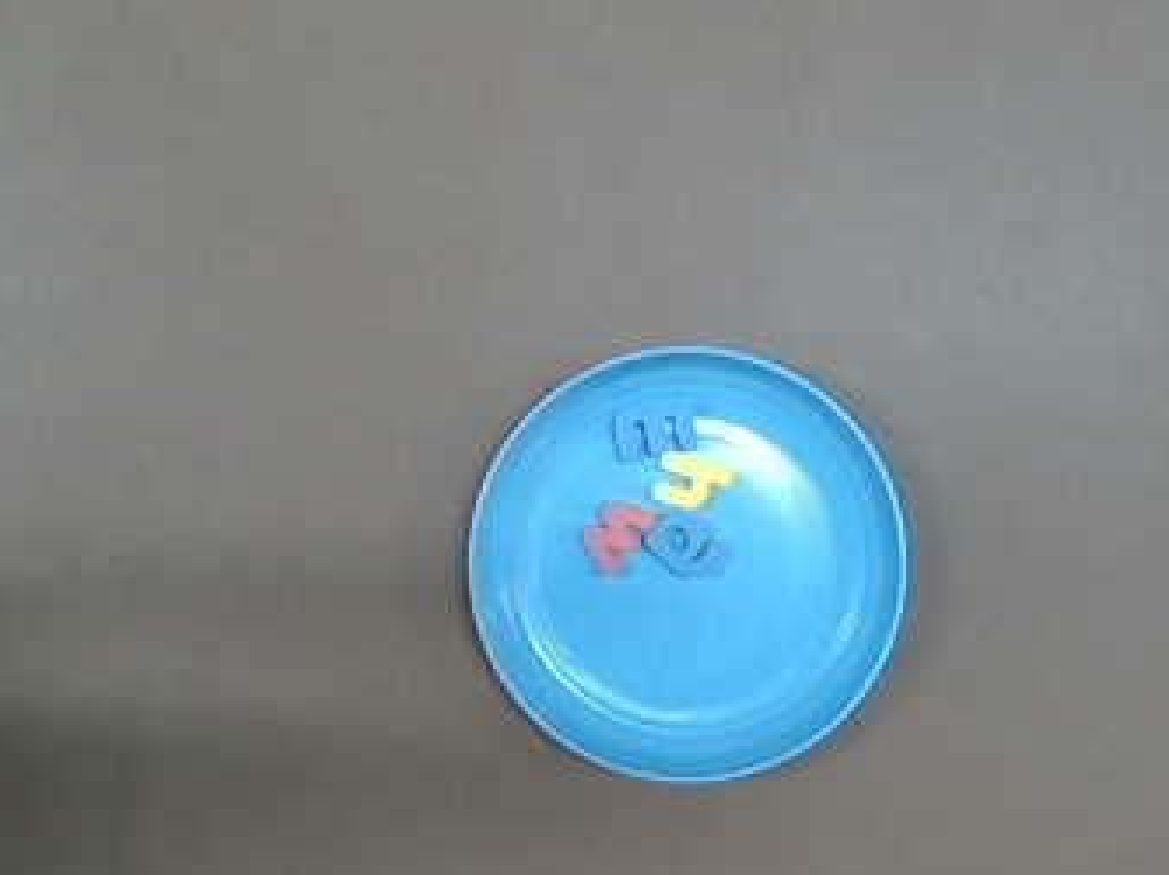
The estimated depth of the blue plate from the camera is 63.0 cm.
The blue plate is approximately 19.9 cm in width.
